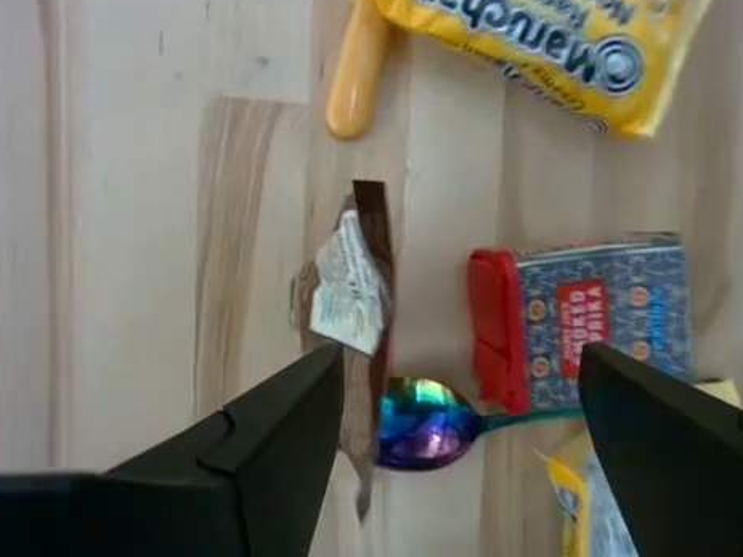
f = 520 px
**how much do we translate the arm in the plane perpendicular to the gripper's axis to target the iridescent spoon at (419, 424)**
Roughly 1.1 cm to the left and 8.2 cm down.

